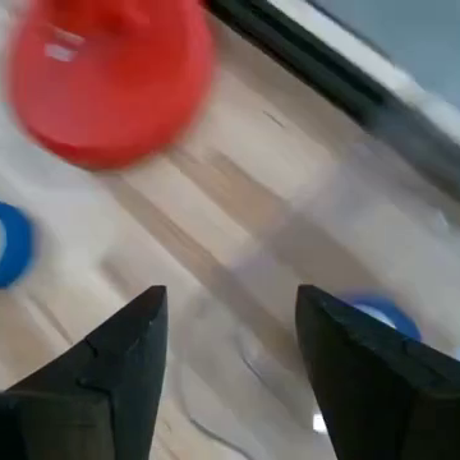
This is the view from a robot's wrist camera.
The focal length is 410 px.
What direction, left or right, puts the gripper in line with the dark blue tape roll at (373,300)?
right
